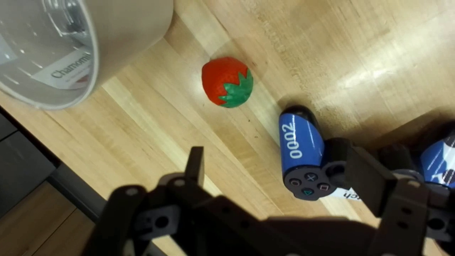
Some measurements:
Q1. How wide should I open the fingers to get around the strawberry (centimetres)?
A1. About 4.3 cm

Q2. What's the as-the-crow-flies distance from the pale cup at (138,28) to the controller at (301,146) (centimetres)?
A2. About 15.9 cm

